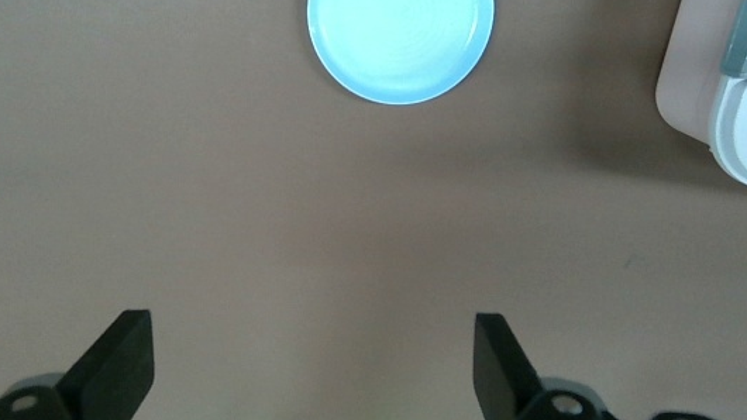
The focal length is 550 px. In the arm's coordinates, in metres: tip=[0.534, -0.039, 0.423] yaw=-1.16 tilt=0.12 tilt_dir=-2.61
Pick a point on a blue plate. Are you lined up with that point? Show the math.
Blue plate: at (400, 9)
Where the gripper would land: (331, 113)
Gap right in the picture ≈ 0.075 m
Gap up in the picture ≈ 0.107 m
Picture right, in the arm's axes = (cos(yaw), sin(yaw)) = (cos(-1.16), sin(-1.16)) = (0.399, -0.917)
Picture up, in the arm's axes = (-sin(yaw), cos(yaw)) = (0.917, 0.399)
Move = gap right × picture right + gap up × picture up = 0.075 × (0.399, -0.917) + 0.107 × (0.917, 0.399) = (0.128, -0.026) m
Target = tip + move = (0.534, -0.039) + (0.128, -0.026) = (0.662, -0.065) m
Distance to move = √(0.128² + (-0.026)²) = 0.131 m
Lined up (within 0.02 m)? 0.131 ≥ 0.02, so no
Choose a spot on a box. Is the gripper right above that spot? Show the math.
Box: at (744, 75)
Where the gripper would land: (331, 113)
Gap right in the picture ≈ 0.326 m
Gap up in the picture ≈ 0.048 m
Picture right, in the arm's axes = (cos(yaw), sin(yaw)) = (cos(-1.16), sin(-1.16)) = (0.399, -0.917)
Picture up, in the arm's axes = (-sin(yaw), cos(yaw)) = (0.917, 0.399)
Move = gap right × picture right + gap up × picture up = 0.326 × (0.399, -0.917) + 0.048 × (0.917, 0.399) = (0.174, -0.280) m
Target = tip + move = (0.534, -0.039) + (0.174, -0.280) = (0.708, -0.319) m
Distance to move = √(0.174² + (-0.280)²) = 0.330 m
Lined up (within 0.02 m)? 0.330 ≥ 0.02, so no
